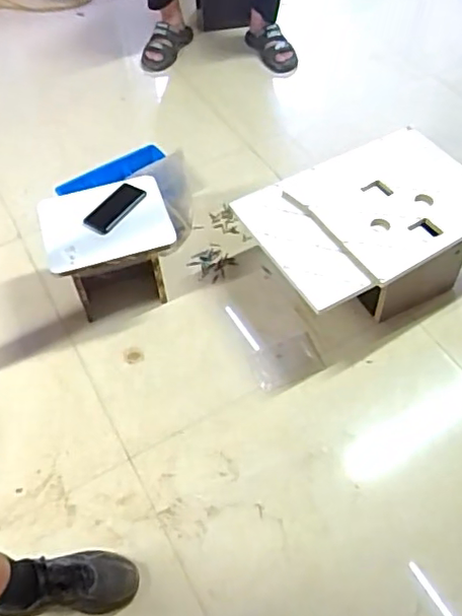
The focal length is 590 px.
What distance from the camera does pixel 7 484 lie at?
134.5cm

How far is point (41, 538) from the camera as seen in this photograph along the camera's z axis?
128.0cm

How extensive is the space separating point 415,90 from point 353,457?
1530 millimetres

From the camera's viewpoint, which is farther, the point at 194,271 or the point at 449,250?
the point at 194,271

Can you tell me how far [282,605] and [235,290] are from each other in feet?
2.56

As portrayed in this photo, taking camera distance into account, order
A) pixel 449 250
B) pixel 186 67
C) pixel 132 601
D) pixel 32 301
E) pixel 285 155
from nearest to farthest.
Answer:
1. pixel 132 601
2. pixel 449 250
3. pixel 32 301
4. pixel 285 155
5. pixel 186 67

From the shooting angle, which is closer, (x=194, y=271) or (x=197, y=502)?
(x=197, y=502)

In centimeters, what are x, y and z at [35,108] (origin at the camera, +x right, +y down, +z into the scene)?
(-75.5, -77.3, 228.0)

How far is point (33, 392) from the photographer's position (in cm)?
147.6

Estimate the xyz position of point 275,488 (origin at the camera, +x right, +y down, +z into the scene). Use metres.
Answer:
(0.096, 0.393, 1.312)

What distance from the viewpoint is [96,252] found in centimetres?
141.2

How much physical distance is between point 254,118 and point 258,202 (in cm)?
74.0

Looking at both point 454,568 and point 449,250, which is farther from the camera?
point 449,250

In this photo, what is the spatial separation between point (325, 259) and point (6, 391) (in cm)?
85.1

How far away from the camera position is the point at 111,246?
142.5 centimetres

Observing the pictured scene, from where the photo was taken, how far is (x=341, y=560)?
122.0 centimetres

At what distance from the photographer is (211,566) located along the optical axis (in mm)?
1233

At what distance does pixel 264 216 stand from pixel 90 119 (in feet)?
3.39

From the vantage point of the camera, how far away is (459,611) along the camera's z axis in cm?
117.9

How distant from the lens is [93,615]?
118.9 cm

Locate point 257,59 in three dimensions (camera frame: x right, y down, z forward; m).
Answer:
(0.105, -0.974, 2.296)

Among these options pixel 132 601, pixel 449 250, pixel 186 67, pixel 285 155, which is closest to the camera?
pixel 132 601

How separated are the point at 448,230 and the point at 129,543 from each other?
1.02 meters
